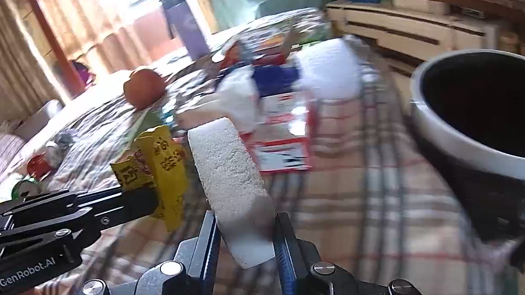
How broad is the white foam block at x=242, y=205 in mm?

26

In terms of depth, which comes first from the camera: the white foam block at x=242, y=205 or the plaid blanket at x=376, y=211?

white foam block

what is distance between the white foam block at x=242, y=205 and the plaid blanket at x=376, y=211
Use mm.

101

